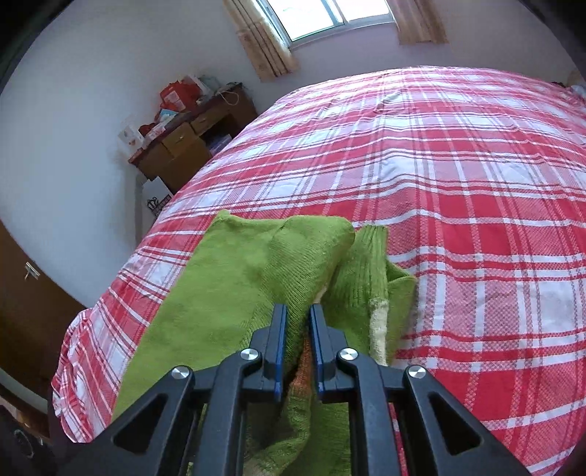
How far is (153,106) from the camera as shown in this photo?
1.49 metres

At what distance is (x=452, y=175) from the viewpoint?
0.631ft

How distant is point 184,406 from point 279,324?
0.06 meters

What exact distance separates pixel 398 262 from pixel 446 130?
258 millimetres

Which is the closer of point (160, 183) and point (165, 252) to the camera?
point (165, 252)

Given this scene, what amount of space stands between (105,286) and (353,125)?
1.98 m

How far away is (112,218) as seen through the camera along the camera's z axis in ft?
4.51

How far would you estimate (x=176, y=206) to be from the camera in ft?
1.53

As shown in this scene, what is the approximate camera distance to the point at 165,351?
159 mm

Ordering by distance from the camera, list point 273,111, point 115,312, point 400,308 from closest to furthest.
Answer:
point 400,308, point 115,312, point 273,111

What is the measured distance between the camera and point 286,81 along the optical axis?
157.6 centimetres

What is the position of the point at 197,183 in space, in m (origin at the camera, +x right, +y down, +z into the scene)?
(-0.239, -0.171, 0.504)

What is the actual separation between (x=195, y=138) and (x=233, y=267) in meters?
1.66

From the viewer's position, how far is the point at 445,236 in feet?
0.51

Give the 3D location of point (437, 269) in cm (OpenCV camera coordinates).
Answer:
(10.3, 1.2, 13.8)

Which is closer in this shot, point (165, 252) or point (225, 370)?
point (225, 370)

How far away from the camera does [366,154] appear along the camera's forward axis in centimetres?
28.0
